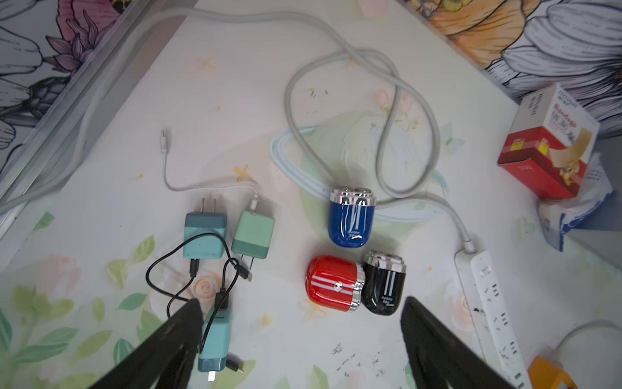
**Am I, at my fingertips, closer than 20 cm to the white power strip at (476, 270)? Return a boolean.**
false

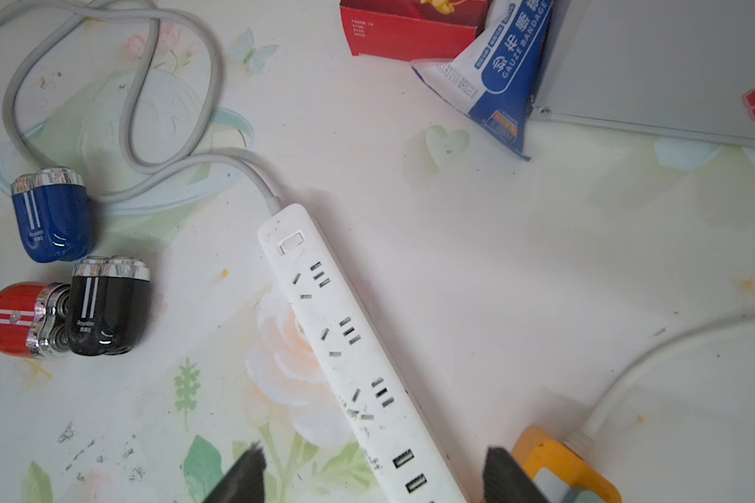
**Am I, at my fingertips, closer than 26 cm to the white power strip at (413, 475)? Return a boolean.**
true

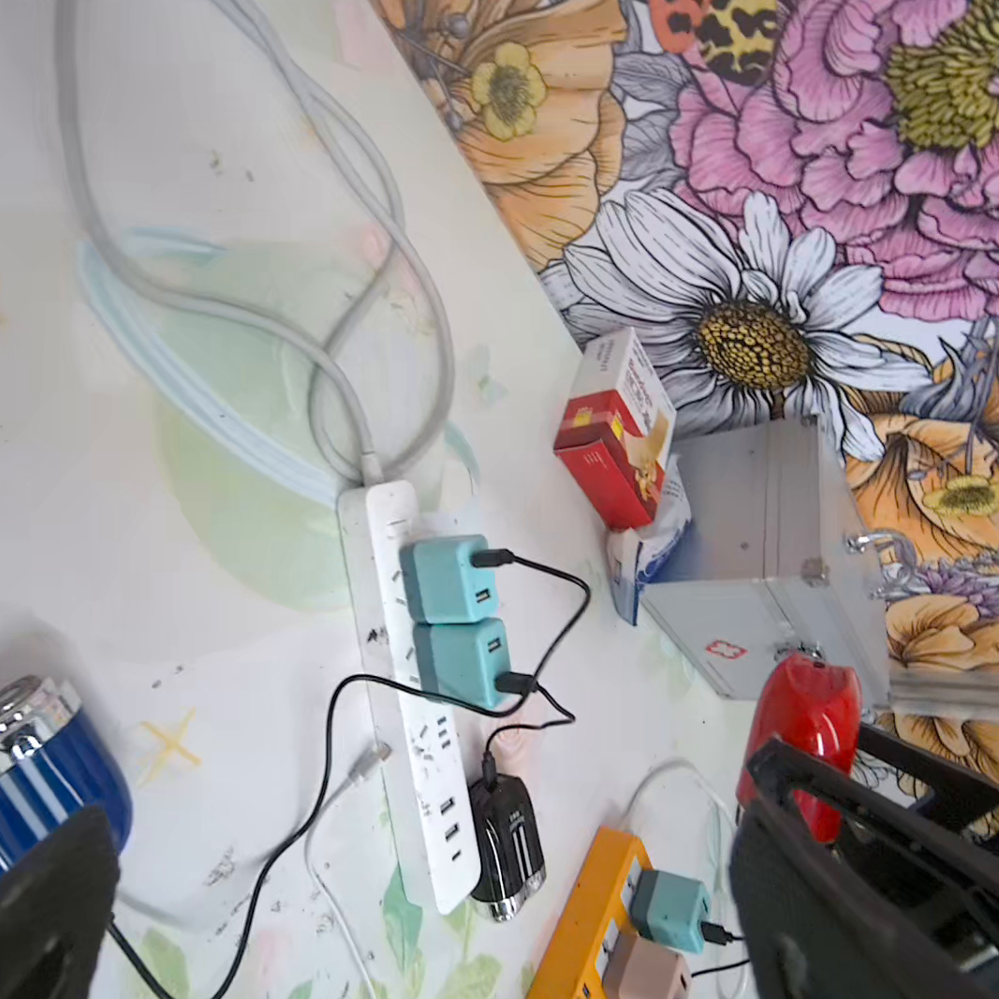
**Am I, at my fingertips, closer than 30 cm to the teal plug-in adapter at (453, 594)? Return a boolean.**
true

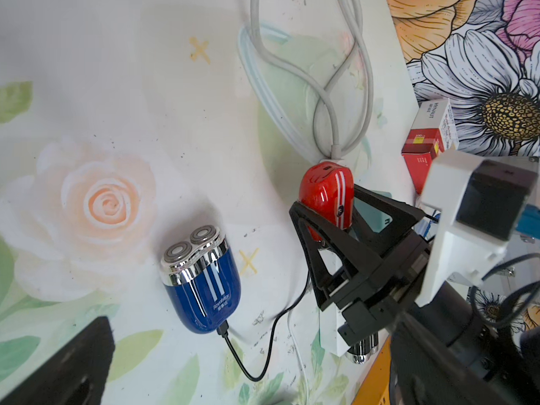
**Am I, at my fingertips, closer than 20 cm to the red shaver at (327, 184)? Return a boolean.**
true

